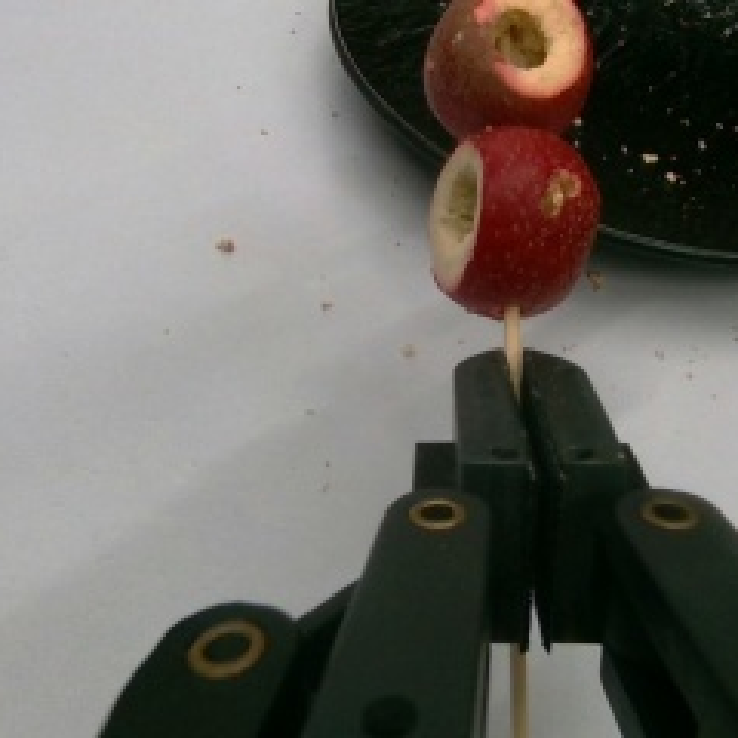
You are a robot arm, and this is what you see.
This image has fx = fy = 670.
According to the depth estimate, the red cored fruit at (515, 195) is 8.4 cm from the camera.
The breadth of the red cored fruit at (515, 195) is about 2.3 cm.
